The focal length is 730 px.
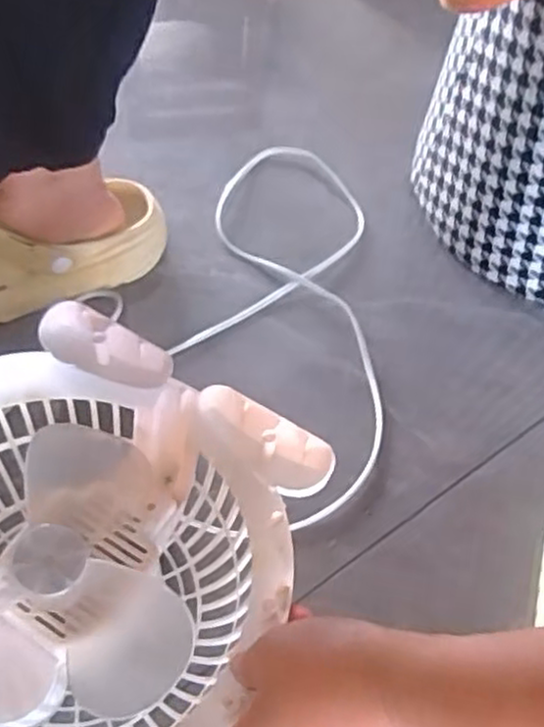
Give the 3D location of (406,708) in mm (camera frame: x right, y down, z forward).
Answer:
(43, 110, 219)

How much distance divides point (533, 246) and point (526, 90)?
0.106 m

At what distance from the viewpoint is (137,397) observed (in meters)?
0.415

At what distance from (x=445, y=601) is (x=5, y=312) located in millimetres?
379

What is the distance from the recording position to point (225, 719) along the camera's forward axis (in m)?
0.303

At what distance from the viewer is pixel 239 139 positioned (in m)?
1.266

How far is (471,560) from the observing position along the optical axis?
462 mm

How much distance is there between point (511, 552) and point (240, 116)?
961mm

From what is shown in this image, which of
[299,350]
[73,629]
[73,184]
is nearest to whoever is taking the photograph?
[73,629]

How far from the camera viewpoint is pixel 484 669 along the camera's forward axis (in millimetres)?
218

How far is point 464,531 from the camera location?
0.475 m

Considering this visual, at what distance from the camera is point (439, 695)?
0.216 metres

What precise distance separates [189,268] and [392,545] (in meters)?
0.284

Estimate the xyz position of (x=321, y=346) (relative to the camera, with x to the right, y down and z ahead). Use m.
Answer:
(0.035, -0.007, 0.562)

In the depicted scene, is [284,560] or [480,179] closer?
[284,560]

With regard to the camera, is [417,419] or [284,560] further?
[417,419]

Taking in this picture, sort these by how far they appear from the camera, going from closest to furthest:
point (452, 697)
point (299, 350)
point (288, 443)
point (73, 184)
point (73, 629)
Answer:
point (452, 697), point (73, 629), point (288, 443), point (73, 184), point (299, 350)

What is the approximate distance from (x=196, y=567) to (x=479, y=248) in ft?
1.108

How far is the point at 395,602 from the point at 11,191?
0.366 m

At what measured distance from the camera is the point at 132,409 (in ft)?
1.386

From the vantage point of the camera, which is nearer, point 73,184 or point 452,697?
point 452,697

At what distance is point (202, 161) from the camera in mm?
1255

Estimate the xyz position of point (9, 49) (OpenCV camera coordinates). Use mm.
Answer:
(-121, -139, 354)
